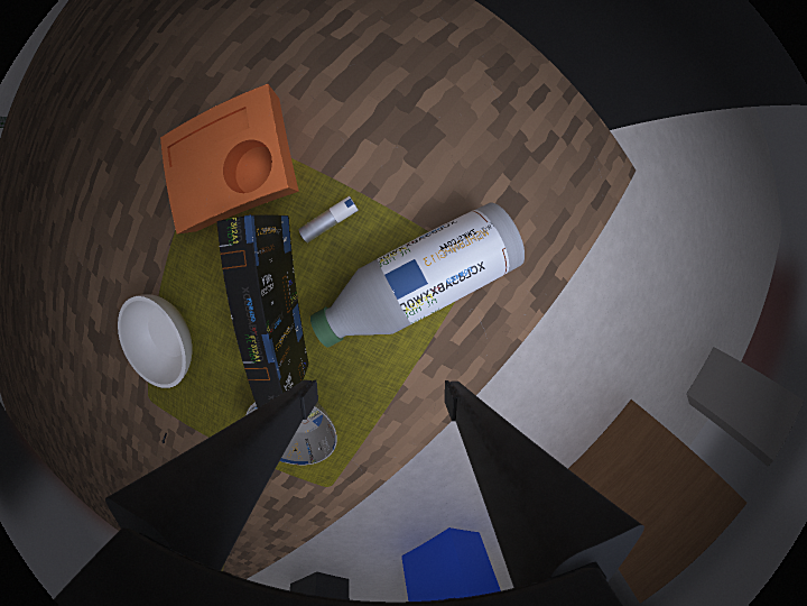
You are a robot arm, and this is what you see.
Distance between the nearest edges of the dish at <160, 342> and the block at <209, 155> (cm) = 7cm
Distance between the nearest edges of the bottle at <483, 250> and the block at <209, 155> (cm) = 8cm
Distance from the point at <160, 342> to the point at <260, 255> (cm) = 21cm
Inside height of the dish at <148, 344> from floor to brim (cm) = 3cm
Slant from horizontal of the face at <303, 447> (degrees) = 61 degrees
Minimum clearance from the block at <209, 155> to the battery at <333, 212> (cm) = 3cm
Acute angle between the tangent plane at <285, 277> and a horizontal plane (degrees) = 90 degrees
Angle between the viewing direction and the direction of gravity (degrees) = 18 degrees
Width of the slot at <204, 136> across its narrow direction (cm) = 2cm
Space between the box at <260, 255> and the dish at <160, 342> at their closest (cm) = 9cm
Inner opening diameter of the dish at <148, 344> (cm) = 9cm
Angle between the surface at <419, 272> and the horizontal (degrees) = 23 degrees
